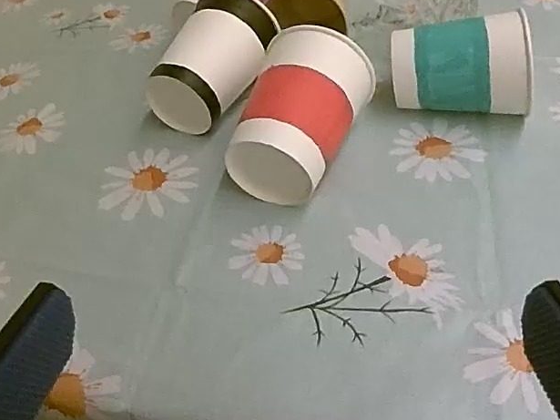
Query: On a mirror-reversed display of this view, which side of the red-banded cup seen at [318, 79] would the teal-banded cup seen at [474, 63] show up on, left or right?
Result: left
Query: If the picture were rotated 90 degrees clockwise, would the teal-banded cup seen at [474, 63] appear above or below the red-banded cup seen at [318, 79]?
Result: below
